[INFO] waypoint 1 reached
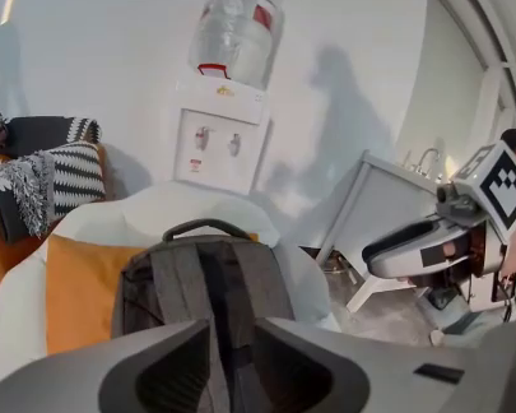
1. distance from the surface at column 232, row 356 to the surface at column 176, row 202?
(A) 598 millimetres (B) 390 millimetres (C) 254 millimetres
(B) 390 millimetres
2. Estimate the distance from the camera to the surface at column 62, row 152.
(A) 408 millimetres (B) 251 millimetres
(A) 408 millimetres
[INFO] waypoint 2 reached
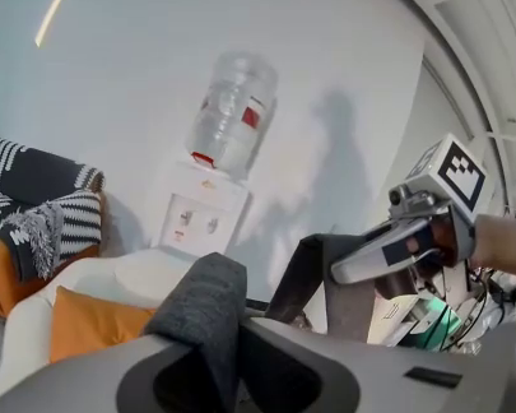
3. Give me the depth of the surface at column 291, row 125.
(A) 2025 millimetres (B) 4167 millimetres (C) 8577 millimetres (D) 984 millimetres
(D) 984 millimetres
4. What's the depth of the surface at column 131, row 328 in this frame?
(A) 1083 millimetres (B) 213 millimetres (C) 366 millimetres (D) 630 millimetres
(C) 366 millimetres
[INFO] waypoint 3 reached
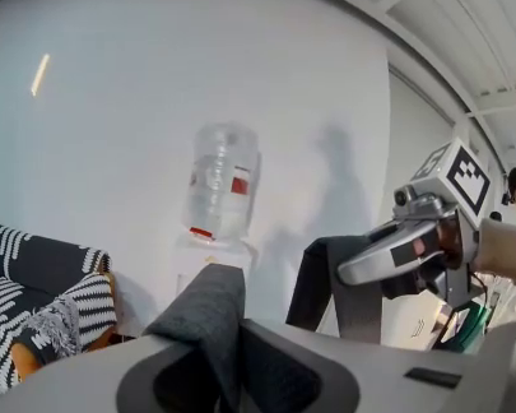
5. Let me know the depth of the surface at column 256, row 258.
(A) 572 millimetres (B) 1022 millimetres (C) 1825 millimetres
(B) 1022 millimetres
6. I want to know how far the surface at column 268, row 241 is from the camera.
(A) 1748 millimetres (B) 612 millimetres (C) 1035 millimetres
(C) 1035 millimetres
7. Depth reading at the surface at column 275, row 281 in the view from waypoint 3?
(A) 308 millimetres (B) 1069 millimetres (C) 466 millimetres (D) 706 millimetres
(B) 1069 millimetres
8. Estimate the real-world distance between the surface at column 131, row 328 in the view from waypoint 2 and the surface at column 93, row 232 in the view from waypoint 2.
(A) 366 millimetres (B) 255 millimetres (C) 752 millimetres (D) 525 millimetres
(D) 525 millimetres
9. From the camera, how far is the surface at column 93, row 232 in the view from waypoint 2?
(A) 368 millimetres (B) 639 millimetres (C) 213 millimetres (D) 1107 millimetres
(B) 639 millimetres
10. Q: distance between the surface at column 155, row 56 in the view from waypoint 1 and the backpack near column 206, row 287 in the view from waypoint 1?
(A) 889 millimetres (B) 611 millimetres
(A) 889 millimetres
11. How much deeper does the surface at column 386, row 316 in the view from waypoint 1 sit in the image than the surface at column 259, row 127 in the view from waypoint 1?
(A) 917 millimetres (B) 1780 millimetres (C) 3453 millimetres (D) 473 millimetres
(D) 473 millimetres
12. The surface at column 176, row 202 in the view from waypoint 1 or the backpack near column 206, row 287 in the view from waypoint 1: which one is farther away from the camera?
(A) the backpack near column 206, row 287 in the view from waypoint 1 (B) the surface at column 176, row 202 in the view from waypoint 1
(B) the surface at column 176, row 202 in the view from waypoint 1
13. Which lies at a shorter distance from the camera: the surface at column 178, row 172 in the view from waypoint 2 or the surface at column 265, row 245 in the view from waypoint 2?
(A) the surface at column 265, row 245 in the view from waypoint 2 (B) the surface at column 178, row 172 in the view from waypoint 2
(B) the surface at column 178, row 172 in the view from waypoint 2
